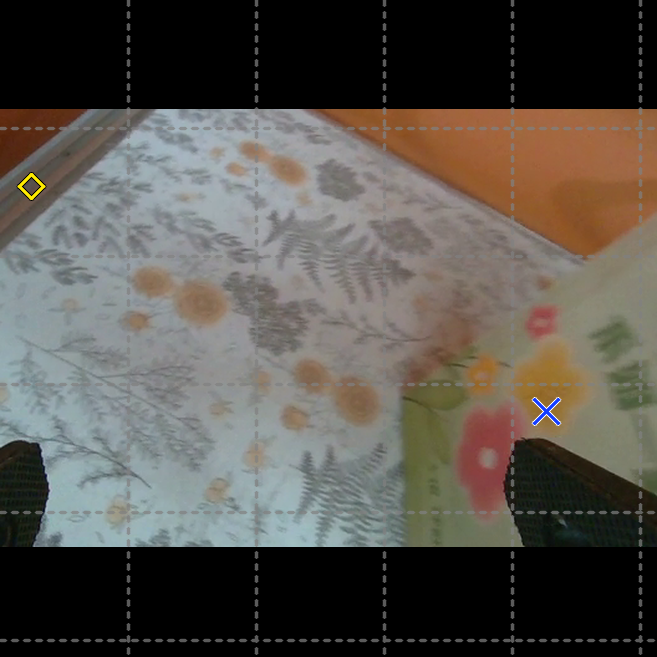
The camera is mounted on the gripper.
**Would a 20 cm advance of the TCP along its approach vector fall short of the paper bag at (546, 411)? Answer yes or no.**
No

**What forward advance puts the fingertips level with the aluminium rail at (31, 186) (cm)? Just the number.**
34.3

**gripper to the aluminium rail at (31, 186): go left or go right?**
left

